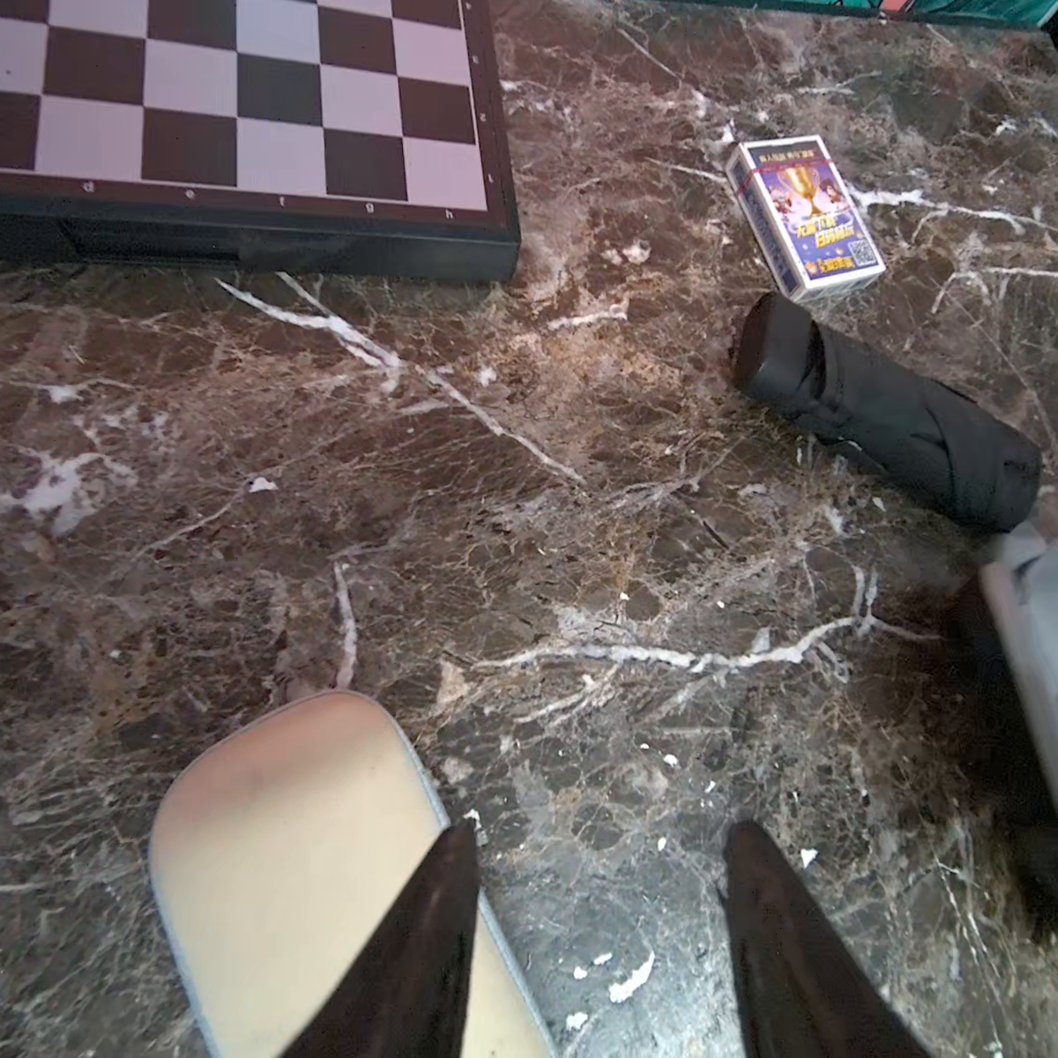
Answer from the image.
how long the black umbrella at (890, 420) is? around 0.169 m
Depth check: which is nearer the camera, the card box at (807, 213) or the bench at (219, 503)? the bench
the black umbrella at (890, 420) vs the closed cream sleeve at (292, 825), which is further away the black umbrella
